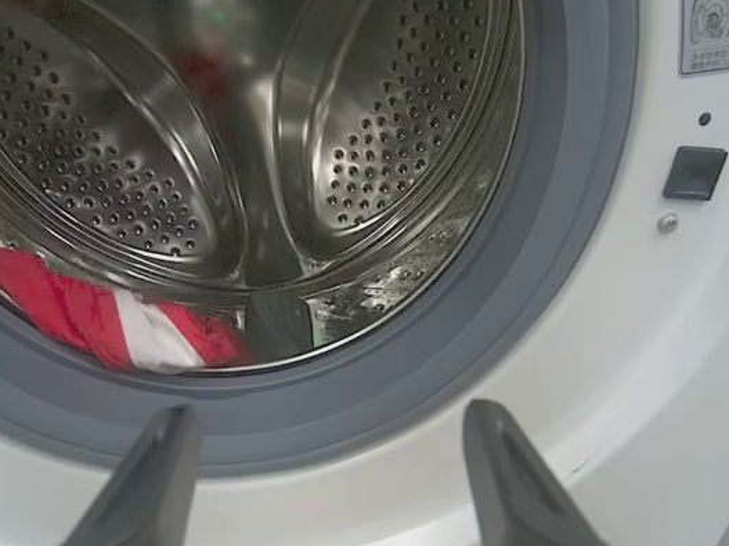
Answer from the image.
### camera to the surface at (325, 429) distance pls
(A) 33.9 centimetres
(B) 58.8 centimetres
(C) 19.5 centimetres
A

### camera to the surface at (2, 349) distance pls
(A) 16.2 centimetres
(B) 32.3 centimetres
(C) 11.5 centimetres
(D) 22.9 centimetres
B

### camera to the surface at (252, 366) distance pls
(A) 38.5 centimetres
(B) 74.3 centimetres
A

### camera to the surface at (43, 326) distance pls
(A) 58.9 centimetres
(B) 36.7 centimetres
B

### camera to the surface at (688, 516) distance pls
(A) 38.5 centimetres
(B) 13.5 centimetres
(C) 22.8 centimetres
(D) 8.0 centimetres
A

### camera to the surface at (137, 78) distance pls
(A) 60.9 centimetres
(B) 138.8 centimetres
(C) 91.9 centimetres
A

